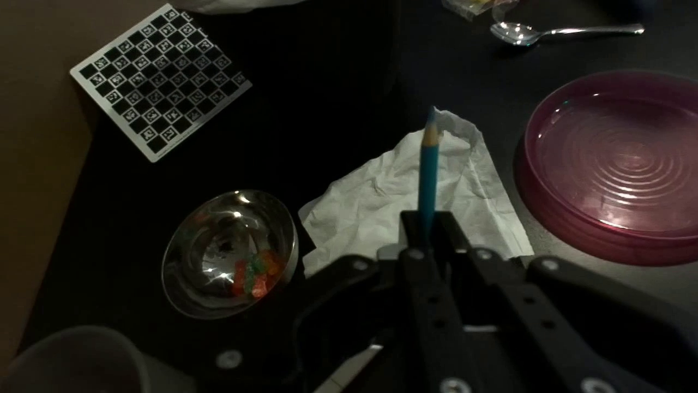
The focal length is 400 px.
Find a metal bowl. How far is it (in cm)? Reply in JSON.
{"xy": [238, 227], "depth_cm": 36.8}
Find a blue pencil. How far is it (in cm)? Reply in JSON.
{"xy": [429, 145], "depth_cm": 15.5}
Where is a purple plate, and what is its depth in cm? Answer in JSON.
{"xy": [607, 173], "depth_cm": 36.2}
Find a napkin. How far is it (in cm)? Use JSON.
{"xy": [350, 219], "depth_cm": 39.6}
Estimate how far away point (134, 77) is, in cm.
54.7
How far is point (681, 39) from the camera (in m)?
0.428
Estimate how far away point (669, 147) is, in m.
0.362
